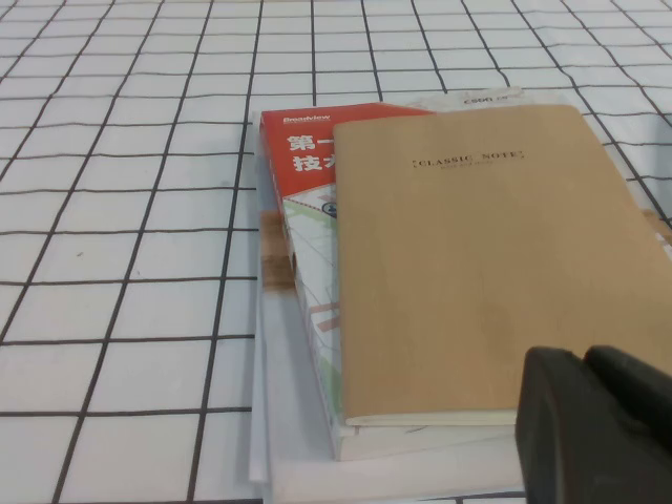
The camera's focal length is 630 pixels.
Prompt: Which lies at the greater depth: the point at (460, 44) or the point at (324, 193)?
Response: the point at (460, 44)

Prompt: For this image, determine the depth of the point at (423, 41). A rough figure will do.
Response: approximately 21 inches

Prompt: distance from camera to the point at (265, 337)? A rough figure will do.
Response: approximately 11 inches

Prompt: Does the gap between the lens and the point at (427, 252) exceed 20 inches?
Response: no

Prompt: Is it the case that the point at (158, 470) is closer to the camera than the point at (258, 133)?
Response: yes

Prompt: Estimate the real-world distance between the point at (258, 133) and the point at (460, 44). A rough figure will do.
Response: approximately 8 inches

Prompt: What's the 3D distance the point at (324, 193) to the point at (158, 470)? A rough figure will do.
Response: approximately 6 inches

